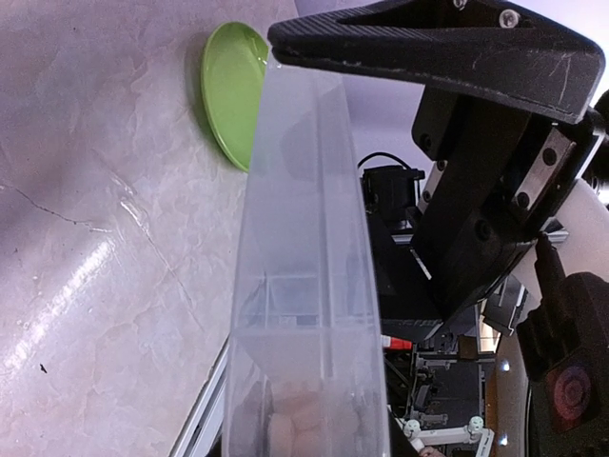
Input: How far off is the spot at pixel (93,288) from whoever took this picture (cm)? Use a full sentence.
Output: The camera sees the spot at pixel (93,288) at a depth of 15.7cm.
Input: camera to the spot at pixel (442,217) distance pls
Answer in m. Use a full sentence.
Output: From where the picture was taken, the spot at pixel (442,217) is about 0.135m away.
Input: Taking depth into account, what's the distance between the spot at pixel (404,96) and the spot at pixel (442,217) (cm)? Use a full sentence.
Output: The distance of the spot at pixel (404,96) from the spot at pixel (442,217) is about 52.9cm.
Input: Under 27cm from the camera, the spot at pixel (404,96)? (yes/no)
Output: no
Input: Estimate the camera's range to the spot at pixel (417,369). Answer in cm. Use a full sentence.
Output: The spot at pixel (417,369) lies at roughly 310.5cm from the camera.
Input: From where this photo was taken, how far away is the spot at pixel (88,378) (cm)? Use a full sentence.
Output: In camera coordinates, the spot at pixel (88,378) has a depth of 14.4cm.
